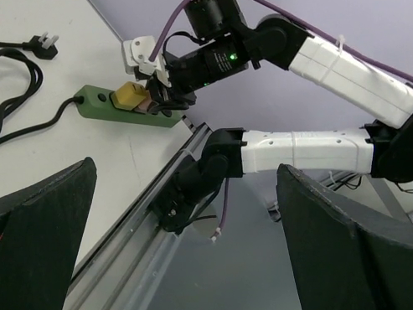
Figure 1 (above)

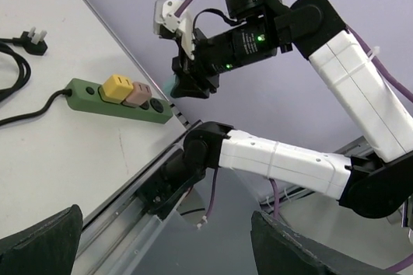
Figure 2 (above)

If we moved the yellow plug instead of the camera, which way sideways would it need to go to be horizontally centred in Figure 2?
right

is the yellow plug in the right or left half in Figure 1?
left

